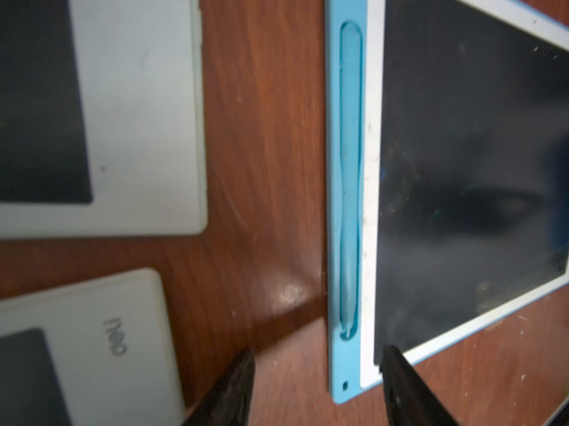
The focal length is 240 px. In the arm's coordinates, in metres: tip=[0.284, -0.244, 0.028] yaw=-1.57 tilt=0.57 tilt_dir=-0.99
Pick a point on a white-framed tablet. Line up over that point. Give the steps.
White-framed tablet: pixel (94, 156)
Where the gripper would land: (307, 337)
Gap right in the image ≈ -0.063 m
Gap up in the image ≈ 0.071 m
Image right, in the arm's axes = (cos(yaw), sin(yaw)) = (cos(-1.57), sin(-1.57)) = (0.001, -1.000)
Image up, in the arm's axes = (-sin(yaw), cos(yaw)) = (1.000, 0.001)
Move = gap right × image right + gap up × image up = -0.063 × (0.001, -1.000) + 0.071 × (1.000, 0.001) = (0.071, 0.063) m
New position = tip + move = (0.284, -0.244) + (0.071, 0.063) = (0.355, -0.181) m
Length of the move = √(0.071² + 0.063²) = 0.095 m
Already lined up (within 0.02 m)? 0.095 ≥ 0.02, so no
